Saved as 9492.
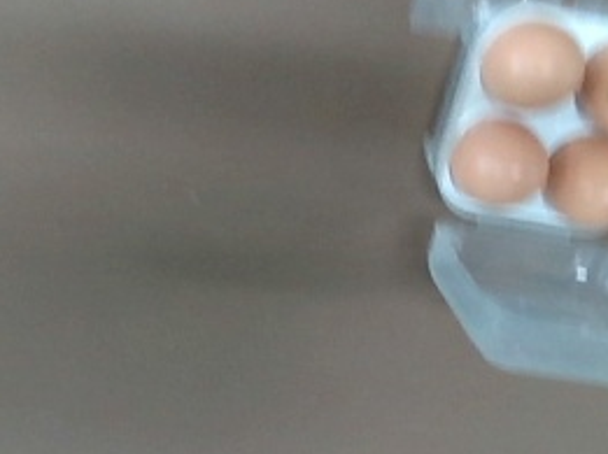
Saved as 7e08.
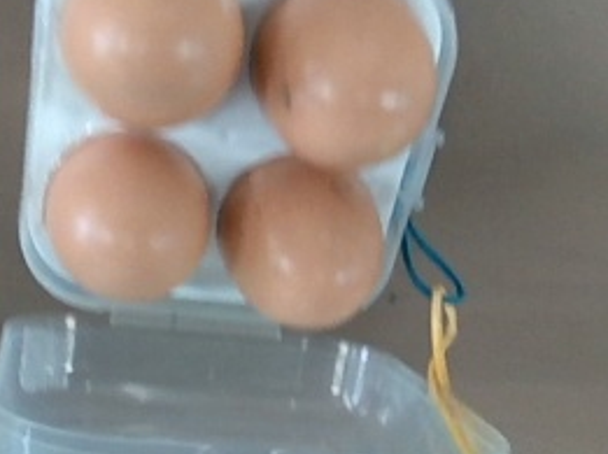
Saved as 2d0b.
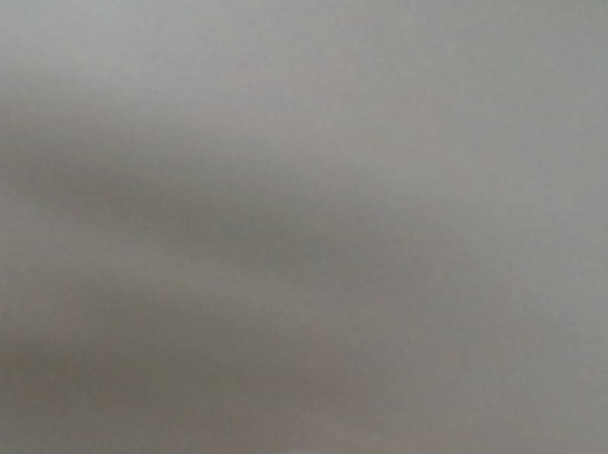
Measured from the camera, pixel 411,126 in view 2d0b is 44 cm away.
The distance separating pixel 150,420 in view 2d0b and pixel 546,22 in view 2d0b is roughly 27 cm.
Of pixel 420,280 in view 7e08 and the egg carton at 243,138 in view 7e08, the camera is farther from pixel 420,280 in view 7e08.
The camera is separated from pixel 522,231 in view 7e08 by 30 cm.
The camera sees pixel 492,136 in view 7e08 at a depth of 29 cm.
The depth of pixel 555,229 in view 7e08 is 31 cm.
